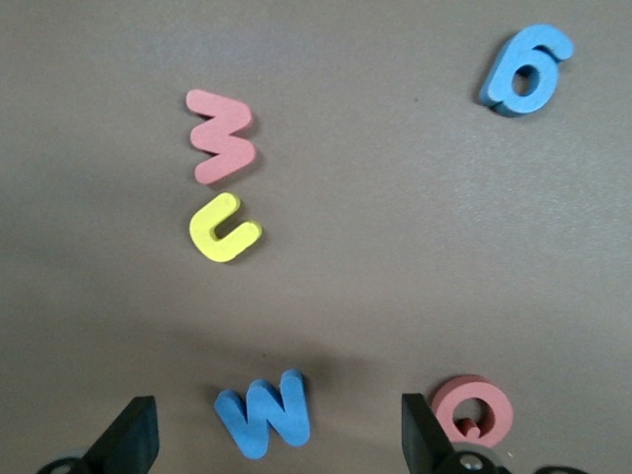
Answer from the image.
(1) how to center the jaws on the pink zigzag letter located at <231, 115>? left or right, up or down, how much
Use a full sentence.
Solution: In its own frame, the gripper should go toward the pink zigzag letter located at <231, 115> by 1.8 centimetres to the left and 11.0 centimetres up.
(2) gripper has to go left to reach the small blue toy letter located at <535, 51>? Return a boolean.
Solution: False
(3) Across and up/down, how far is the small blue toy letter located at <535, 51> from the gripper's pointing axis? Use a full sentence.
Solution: The gripper should go 9.6 centimetres to the right and 13.3 centimetres up.
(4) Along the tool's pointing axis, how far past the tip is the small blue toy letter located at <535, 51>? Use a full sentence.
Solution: Depth-wise, along the approach, the small blue toy letter located at <535, 51> lies in front of the fingers by 0.8 centimetres.
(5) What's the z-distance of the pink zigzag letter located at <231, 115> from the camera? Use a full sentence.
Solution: The distance between the lens and the pink zigzag letter located at <231, 115> is 16.2 centimetres.
